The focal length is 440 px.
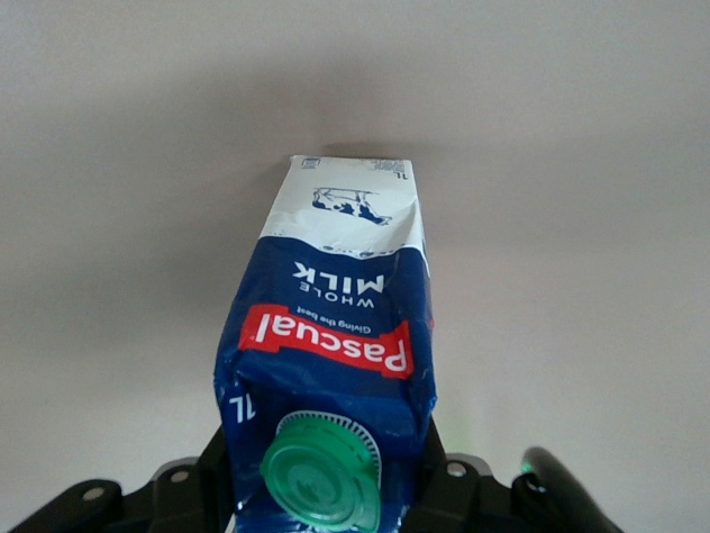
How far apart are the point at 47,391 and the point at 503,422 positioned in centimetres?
44.7

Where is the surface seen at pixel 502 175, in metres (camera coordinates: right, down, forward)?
(0.103, -0.063, 0.303)

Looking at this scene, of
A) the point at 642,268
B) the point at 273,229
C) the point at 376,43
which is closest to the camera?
the point at 273,229

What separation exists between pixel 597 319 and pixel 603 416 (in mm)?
135

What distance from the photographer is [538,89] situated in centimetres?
27.3

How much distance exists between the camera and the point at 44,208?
31.1 cm

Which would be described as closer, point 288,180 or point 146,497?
point 146,497

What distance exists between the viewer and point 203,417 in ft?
1.42

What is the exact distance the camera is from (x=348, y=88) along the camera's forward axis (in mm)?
271

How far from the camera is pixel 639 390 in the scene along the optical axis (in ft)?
1.38

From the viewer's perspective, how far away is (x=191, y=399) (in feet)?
1.37

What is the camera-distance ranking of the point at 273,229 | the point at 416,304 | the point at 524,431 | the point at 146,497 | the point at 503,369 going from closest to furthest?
the point at 146,497 → the point at 416,304 → the point at 273,229 → the point at 503,369 → the point at 524,431

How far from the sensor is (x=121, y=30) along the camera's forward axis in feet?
0.83

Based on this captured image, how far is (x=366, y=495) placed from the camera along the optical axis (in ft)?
0.37

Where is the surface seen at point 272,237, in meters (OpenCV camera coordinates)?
(-0.034, -0.012, 0.179)

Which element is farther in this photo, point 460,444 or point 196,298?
point 460,444

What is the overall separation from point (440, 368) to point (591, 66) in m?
0.26

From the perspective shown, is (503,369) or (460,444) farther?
(460,444)

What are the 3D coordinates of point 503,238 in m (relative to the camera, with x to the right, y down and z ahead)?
(0.113, -0.021, 0.329)

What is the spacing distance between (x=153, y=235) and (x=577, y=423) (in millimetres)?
440

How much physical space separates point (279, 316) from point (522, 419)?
387 millimetres

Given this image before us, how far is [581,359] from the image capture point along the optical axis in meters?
0.40

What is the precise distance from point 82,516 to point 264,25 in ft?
0.82
